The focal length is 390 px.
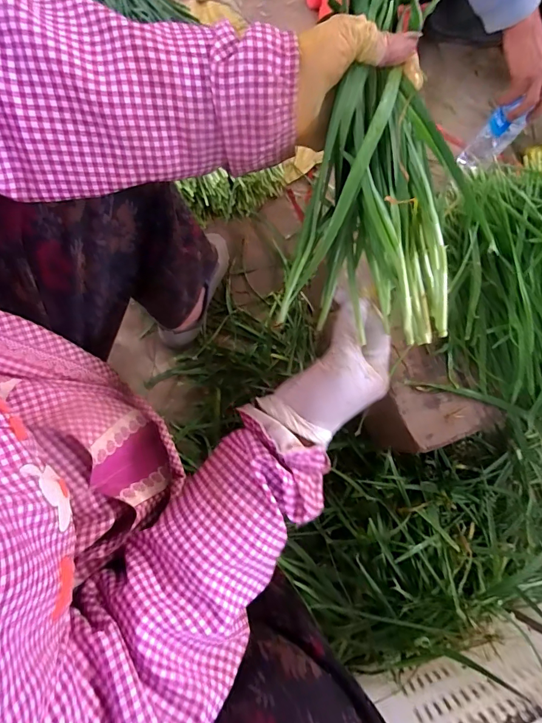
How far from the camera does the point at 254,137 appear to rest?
257mm

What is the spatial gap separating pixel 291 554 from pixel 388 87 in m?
0.59

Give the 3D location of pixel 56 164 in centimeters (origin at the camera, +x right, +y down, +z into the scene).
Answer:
(-14.1, -13.2, 24.8)

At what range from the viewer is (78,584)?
31.8 cm

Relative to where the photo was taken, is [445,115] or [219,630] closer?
[219,630]

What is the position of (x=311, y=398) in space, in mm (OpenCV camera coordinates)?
(30, 23, 293)

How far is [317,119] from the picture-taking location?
275 millimetres

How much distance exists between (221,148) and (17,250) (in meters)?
0.18

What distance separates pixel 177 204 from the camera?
463mm

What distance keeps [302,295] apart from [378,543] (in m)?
0.42

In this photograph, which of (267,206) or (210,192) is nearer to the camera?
(210,192)

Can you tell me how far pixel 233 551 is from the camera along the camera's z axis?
0.29 m

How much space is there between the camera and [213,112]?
0.25 m

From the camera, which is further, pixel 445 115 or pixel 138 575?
pixel 445 115

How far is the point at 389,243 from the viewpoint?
0.818 feet

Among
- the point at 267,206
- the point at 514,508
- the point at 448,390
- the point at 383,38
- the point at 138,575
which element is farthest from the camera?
the point at 267,206

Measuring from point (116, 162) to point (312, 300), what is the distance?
0.51 m

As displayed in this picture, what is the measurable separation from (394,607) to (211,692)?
1.077 ft

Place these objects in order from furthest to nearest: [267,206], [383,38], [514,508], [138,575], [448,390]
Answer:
[267,206] → [514,508] → [448,390] → [138,575] → [383,38]

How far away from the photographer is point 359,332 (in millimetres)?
294

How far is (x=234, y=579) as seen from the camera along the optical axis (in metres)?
0.29

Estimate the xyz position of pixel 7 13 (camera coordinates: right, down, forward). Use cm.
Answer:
(-15.0, -20.1, 20.7)

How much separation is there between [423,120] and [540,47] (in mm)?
511
